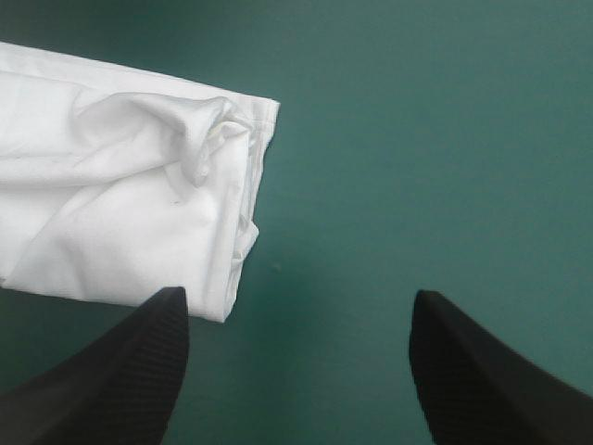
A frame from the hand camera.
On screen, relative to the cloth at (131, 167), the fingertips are lower.
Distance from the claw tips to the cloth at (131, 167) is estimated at 19 centimetres.
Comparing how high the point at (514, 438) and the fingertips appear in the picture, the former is lower.
